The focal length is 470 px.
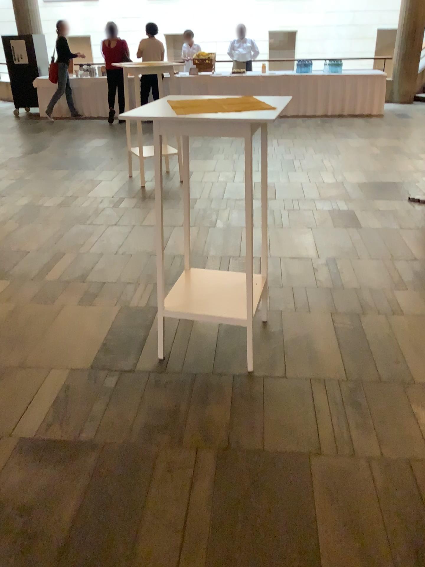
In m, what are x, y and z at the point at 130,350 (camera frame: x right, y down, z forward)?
(-0.44, 0.36, 2.48)

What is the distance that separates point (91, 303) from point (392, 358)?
1755 mm

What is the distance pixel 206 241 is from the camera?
12.6ft

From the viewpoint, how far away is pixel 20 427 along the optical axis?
2.00m

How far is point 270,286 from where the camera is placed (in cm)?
305

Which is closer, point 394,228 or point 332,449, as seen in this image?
point 332,449

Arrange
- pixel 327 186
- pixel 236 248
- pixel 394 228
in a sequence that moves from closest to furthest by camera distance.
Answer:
pixel 236 248 → pixel 394 228 → pixel 327 186

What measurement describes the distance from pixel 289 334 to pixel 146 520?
4.18 feet

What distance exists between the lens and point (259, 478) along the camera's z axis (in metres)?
1.74

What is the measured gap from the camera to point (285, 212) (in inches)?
169

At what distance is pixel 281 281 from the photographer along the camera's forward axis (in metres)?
3.11

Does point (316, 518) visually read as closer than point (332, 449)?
Yes

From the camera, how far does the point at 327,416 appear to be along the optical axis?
6.64ft

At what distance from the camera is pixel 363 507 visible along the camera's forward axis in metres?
1.63

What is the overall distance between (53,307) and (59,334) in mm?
314

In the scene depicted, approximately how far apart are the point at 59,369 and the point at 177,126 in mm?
1322

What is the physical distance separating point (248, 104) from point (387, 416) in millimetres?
1438

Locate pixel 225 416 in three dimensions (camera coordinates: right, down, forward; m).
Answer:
(0.05, 0.58, 2.04)

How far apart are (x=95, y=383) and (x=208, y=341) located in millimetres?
628

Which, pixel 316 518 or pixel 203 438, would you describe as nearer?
pixel 316 518

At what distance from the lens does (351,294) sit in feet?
9.64

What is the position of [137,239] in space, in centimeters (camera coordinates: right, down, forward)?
(-61, -34, 375)

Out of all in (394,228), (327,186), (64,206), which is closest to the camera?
(394,228)
